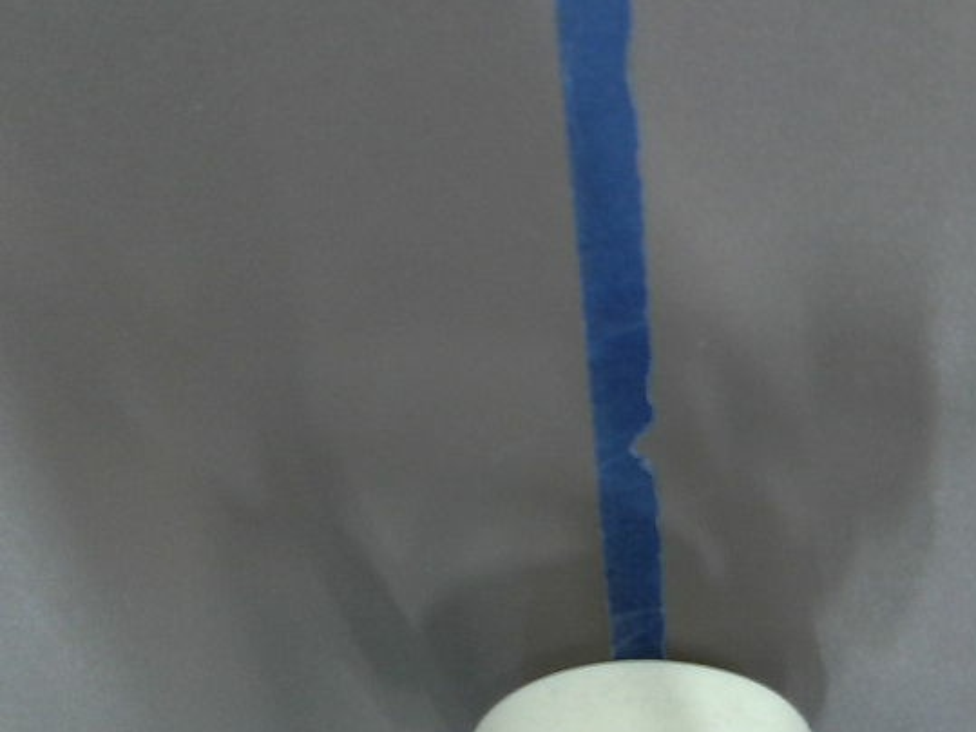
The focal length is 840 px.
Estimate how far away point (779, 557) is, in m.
0.147
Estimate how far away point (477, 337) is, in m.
0.135
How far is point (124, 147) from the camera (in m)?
0.127
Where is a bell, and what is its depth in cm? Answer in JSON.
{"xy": [632, 729], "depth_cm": 12.1}
